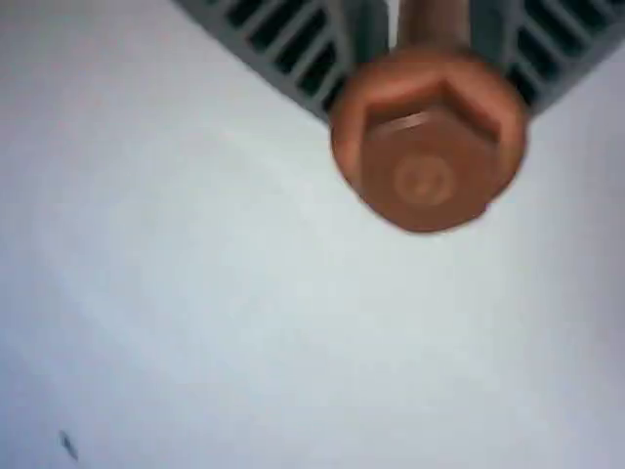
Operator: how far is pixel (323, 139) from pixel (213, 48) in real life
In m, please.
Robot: ~0.07 metres
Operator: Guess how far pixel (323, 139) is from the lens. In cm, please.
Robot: It's about 22 centimetres away.
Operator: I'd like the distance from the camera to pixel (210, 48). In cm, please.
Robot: The depth is 22 centimetres.
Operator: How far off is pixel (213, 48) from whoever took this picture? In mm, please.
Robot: Depth: 219 millimetres.
